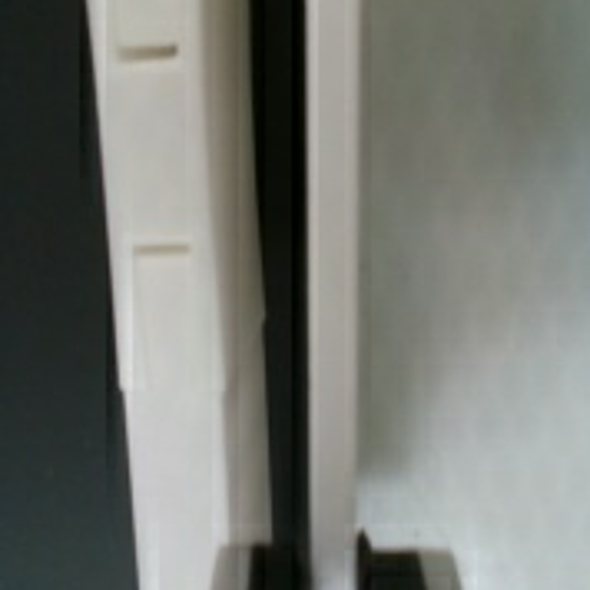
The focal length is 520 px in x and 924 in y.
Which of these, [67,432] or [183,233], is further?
[67,432]

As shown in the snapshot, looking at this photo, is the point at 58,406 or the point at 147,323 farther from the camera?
the point at 58,406

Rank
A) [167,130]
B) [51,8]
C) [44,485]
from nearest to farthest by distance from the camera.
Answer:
[167,130] < [51,8] < [44,485]

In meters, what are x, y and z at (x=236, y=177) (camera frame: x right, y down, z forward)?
(-0.012, -0.014, 0.107)

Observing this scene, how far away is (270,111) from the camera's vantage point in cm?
11.9

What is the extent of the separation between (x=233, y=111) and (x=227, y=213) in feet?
0.043

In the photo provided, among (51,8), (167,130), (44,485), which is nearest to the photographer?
(167,130)

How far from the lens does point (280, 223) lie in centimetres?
11.5

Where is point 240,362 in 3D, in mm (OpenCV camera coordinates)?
(-11, 8, 107)

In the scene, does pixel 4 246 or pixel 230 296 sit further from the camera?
pixel 4 246

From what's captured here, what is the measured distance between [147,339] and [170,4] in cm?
3.5

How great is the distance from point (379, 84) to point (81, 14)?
78 mm

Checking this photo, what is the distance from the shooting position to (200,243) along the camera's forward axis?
0.317ft

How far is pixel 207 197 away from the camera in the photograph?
0.312ft

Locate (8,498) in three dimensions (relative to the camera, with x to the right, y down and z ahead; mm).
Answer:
(-81, 32, 148)

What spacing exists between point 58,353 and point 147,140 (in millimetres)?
59

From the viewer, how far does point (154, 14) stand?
92 millimetres

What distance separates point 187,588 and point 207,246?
41mm

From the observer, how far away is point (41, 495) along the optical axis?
0.145 meters

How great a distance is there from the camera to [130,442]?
105mm

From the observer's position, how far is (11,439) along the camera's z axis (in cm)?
14.4

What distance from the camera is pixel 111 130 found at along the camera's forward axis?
9.7 cm
